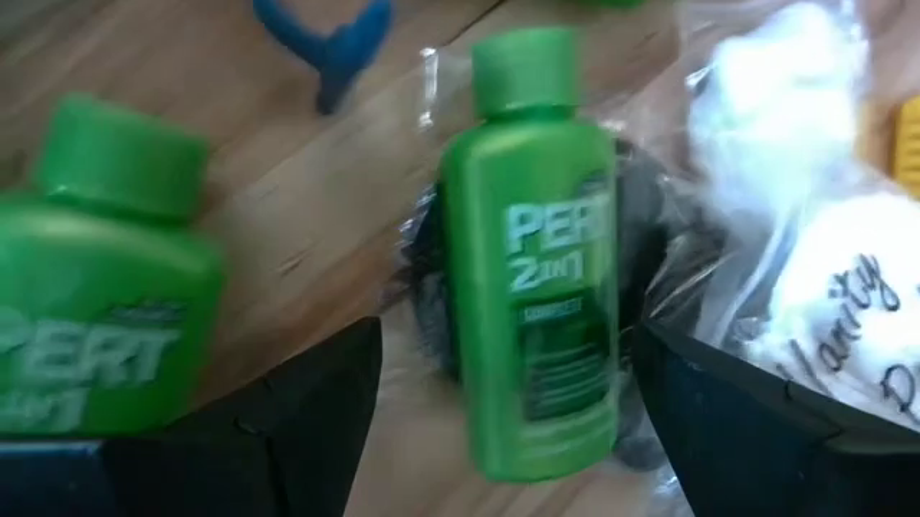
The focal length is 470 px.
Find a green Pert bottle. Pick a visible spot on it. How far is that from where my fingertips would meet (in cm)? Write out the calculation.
Where the fingertips would meet: at (506, 344), depth ≈ 11.0 cm
Green Pert bottle: at (531, 273), depth ≈ 9.6 cm
Forward = object depth - fingertip depth = 9.6 - 11.0 = -1.4 cm
Right of the fingertips ≈ 0.4 cm
Down from the fingertips ≈ -1.7 cm
Distance = sqrt(forward^2 + right^2 + down^2) = sqrt((-1.4)^2 + 0.4^2 + (-1.7)^2) = 2.2 cm
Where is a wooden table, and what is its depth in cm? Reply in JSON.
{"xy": [187, 72], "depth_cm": 9.1}
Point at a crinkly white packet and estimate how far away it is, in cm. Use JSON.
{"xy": [804, 287], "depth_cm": 12.6}
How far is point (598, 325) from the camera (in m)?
0.103
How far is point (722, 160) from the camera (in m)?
0.146
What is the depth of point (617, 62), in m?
0.137
